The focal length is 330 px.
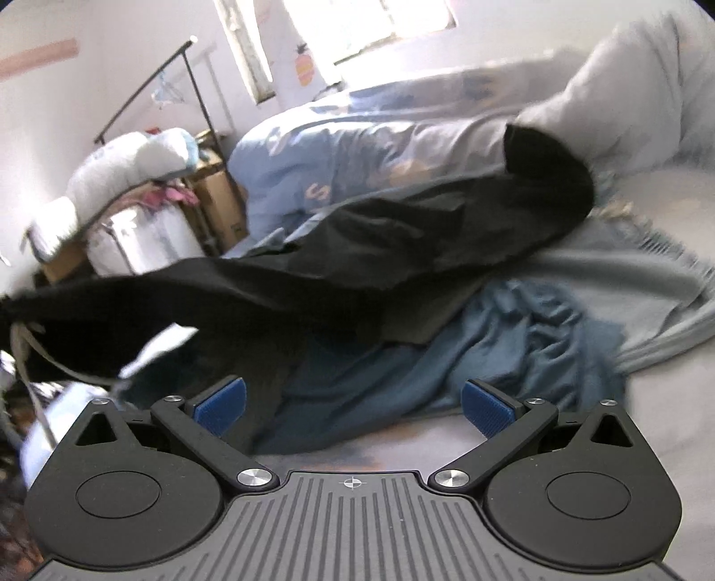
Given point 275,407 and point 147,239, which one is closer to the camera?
point 275,407

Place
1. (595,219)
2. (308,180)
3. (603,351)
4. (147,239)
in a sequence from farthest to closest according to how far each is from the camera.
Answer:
1. (147,239)
2. (308,180)
3. (595,219)
4. (603,351)

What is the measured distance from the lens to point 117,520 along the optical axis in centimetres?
3.6

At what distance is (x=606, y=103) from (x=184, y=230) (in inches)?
53.76

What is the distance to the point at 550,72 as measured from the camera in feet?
1.916

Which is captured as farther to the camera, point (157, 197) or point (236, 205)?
point (236, 205)

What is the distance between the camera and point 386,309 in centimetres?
32.8

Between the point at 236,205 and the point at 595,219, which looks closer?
the point at 595,219

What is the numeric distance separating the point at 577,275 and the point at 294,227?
2.172 feet

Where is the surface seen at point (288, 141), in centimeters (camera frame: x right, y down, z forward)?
(-16.8, -41.0, 78.0)

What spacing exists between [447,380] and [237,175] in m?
1.022

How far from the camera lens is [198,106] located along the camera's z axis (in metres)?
1.357

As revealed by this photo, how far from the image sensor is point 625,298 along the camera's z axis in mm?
249

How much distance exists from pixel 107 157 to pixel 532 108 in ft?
4.539

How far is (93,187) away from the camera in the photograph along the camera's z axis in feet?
3.063

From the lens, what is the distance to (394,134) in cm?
64.7

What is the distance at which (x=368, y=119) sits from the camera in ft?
2.400

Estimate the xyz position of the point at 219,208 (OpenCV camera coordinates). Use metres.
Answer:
(-0.580, -0.397, 1.325)

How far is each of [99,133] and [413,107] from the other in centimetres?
202.2

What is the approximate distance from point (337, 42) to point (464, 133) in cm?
98.5

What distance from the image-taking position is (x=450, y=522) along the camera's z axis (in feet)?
0.148

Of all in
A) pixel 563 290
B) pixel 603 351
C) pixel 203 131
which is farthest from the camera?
pixel 203 131

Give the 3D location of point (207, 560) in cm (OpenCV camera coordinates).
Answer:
(-2.1, 3.8, 3.4)
